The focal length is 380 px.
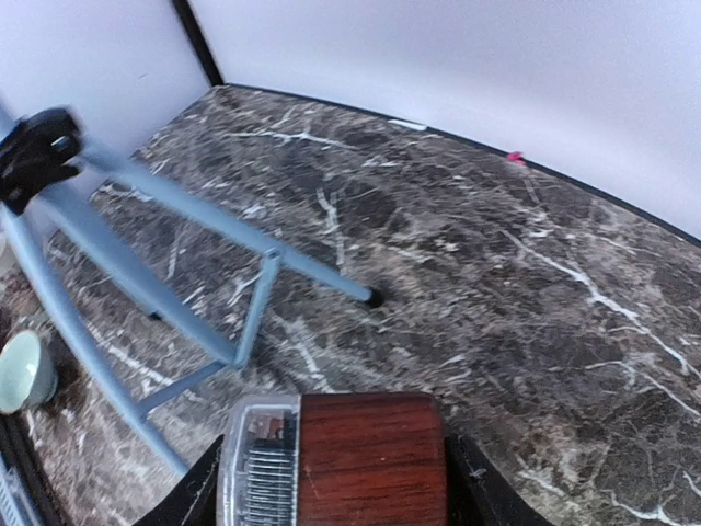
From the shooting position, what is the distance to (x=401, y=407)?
0.209 feet

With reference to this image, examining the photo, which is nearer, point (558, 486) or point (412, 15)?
point (558, 486)

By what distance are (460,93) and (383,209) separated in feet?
0.68

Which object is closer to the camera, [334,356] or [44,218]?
[334,356]

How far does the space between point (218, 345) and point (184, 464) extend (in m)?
0.11

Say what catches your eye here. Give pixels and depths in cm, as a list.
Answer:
- bowl (24, 372): 38.7 cm
- metronome (367, 454): 5.8 cm

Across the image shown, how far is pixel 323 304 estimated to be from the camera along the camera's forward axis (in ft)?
1.30

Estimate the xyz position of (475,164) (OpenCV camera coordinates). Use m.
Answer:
(0.179, -0.131, 0.464)

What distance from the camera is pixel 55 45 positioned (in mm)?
482

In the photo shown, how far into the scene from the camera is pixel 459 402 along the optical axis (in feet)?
1.01

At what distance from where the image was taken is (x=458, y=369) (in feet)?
1.07

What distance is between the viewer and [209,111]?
704mm

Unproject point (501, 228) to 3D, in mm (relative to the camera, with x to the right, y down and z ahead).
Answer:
(183, -41, 402)

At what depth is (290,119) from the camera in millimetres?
611

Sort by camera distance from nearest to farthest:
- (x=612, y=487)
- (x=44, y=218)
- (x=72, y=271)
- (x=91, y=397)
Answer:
(x=612, y=487)
(x=91, y=397)
(x=72, y=271)
(x=44, y=218)

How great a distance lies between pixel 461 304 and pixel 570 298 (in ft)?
0.39

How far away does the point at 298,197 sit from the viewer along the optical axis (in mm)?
493

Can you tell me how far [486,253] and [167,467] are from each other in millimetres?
409
